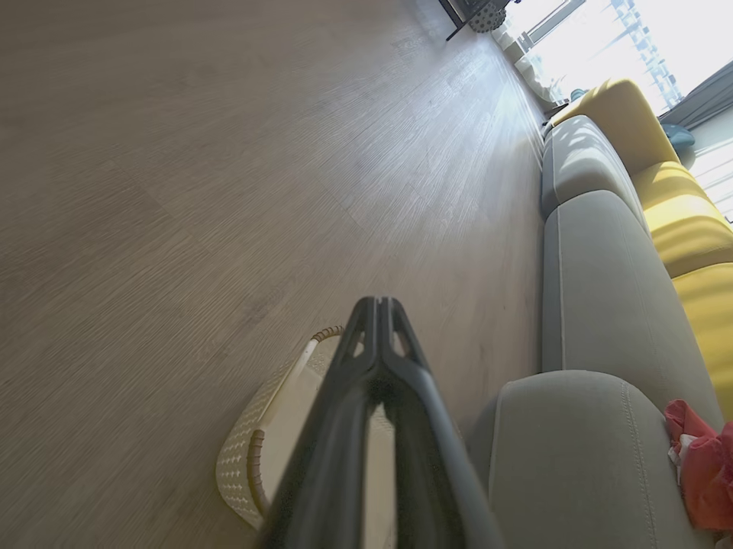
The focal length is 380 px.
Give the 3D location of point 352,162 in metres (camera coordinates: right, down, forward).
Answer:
(-0.036, -0.281, 0.925)

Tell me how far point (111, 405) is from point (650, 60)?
419.5cm

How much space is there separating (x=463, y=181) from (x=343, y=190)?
66.2cm

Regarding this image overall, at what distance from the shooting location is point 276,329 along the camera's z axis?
59.2 cm

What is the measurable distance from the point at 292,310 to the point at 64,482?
33.9cm

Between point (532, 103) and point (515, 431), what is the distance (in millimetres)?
3308

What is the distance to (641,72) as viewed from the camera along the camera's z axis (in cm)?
299.6

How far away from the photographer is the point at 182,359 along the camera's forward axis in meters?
0.485

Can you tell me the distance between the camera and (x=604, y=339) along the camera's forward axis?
0.960m

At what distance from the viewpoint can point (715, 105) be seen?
2.872 meters

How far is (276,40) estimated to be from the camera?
3.037ft

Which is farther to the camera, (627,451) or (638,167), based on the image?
(638,167)

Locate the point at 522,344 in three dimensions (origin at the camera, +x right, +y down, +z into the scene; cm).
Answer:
(48.0, 21.5, 113.1)

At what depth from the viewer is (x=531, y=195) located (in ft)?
6.244

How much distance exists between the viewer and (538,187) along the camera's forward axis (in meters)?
2.060

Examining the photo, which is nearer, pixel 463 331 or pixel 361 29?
pixel 463 331

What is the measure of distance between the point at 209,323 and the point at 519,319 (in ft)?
3.194

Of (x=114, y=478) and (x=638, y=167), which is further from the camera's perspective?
(x=638, y=167)

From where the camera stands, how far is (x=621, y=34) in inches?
115.06

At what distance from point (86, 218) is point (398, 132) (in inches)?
35.67

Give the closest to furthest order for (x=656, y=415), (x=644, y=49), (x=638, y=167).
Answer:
(x=656, y=415), (x=638, y=167), (x=644, y=49)

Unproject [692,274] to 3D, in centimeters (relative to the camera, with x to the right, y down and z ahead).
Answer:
(147.6, 0.4, 157.3)

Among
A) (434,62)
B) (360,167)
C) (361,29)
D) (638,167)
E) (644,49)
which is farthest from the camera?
(644,49)
